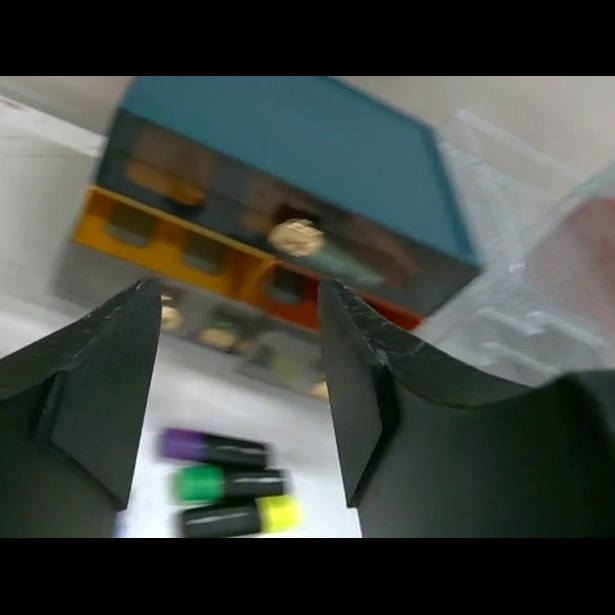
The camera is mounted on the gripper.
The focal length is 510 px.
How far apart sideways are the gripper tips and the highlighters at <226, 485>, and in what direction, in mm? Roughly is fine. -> Left by 19mm.
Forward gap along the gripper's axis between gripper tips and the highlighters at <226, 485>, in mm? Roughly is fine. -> Around 26mm.
